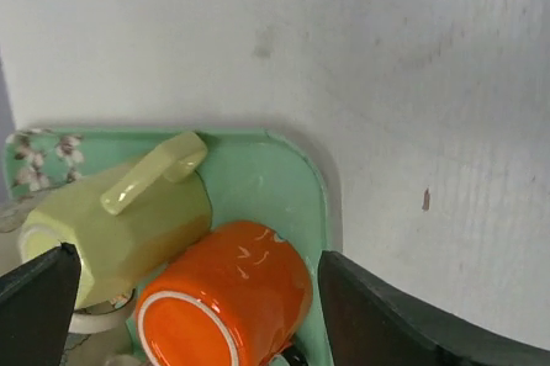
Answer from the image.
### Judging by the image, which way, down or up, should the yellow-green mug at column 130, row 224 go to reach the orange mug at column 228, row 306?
down

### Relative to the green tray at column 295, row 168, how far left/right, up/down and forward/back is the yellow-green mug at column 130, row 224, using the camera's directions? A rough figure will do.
10 cm left; 3 cm down; 1 cm back

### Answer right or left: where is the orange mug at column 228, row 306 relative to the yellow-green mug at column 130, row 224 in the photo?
right

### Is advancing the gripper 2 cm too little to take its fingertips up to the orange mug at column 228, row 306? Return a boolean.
true

